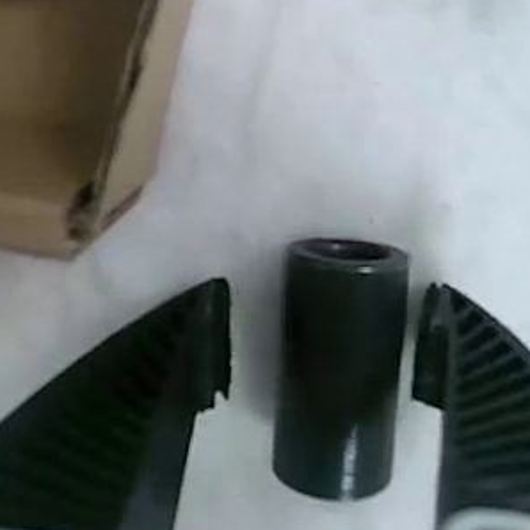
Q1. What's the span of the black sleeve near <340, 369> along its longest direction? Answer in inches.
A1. 1.5

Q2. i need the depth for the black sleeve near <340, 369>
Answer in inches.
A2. 4.5

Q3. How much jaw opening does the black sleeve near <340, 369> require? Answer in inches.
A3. 0.7

